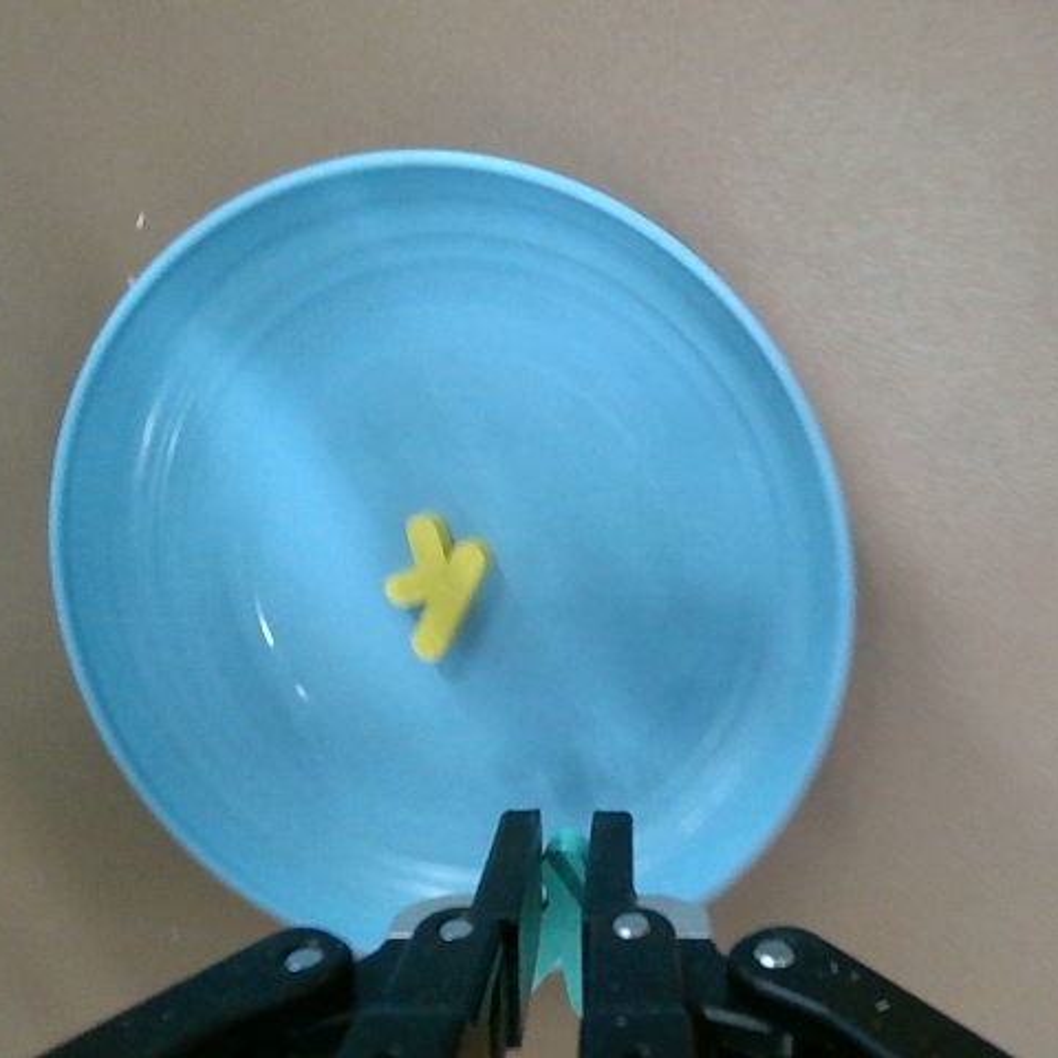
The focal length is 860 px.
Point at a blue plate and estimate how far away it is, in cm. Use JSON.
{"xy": [393, 336], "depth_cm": 21.1}
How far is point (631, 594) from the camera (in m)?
0.214
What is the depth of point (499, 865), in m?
0.139
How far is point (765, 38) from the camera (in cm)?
19.1
